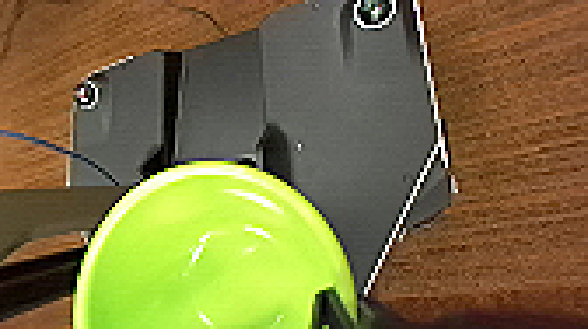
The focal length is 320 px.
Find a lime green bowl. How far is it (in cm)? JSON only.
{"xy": [215, 253], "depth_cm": 16.6}
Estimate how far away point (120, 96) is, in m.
0.589
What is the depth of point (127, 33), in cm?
78.5
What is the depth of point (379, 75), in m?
0.421
